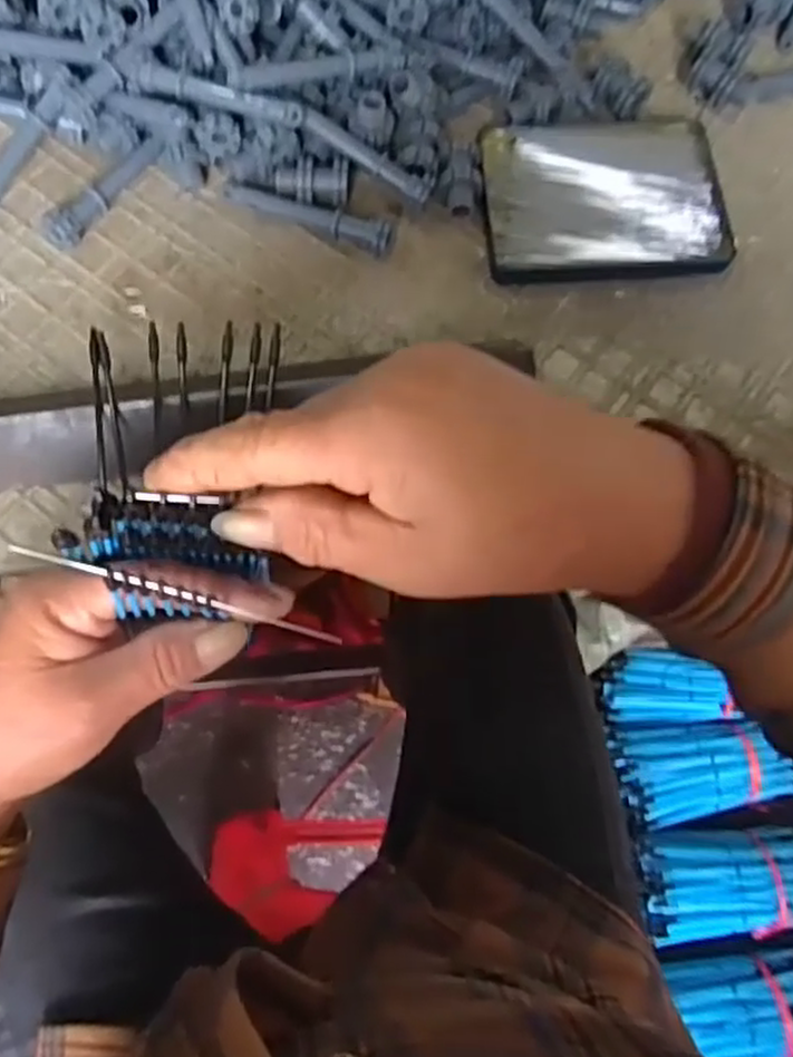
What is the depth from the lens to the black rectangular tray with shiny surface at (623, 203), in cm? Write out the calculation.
Edge pixels: (483, 207), (722, 195)
Actual size across the view: about 13.0 cm
Size in pixels = sqrt((722 - 483)^2 + (207 - 195)^2) = 239 px
Focal length: about 790 px
Distance = focal length * actual size / size in pixels = 790 * 13.0 / 239 = 43.0 cm
